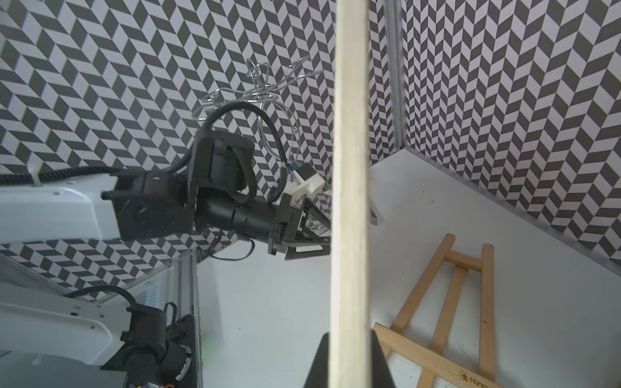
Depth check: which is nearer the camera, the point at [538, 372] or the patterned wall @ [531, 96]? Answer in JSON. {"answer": "point at [538, 372]"}
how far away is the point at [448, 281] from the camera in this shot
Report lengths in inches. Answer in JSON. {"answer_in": 17}
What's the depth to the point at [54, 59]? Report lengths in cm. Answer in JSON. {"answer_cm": 46}
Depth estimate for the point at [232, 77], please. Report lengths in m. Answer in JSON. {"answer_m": 0.57}
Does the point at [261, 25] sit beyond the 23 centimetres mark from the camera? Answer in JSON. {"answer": true}
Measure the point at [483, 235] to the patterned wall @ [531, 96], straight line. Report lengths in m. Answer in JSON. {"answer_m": 0.25}
